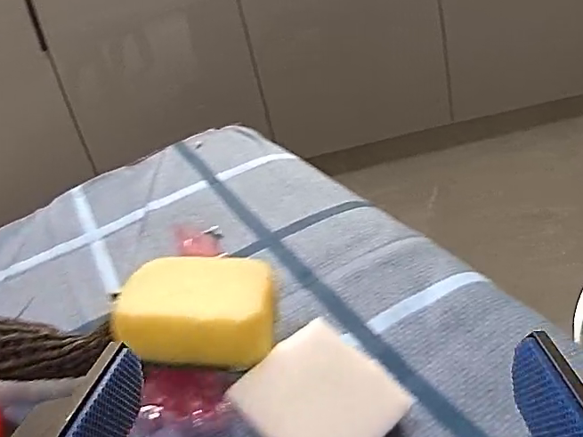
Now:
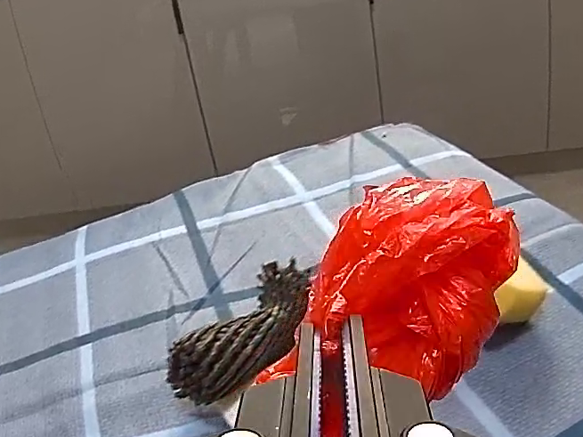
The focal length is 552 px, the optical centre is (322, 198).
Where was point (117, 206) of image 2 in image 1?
hidden
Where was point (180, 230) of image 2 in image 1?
out of view
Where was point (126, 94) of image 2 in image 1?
[1, 121]
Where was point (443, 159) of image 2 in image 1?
[255, 168]
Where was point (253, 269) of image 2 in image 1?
hidden
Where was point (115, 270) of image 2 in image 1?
out of view
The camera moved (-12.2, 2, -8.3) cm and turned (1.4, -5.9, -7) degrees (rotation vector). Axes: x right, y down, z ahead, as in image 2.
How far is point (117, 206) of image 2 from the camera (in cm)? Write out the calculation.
Match in image 1: hidden, so can't triangulate
Depth by eye ≈ 141.9 cm
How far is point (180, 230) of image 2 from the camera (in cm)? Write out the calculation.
Match in image 1: out of view, so can't triangulate
Depth by eye ≈ 46.9 cm
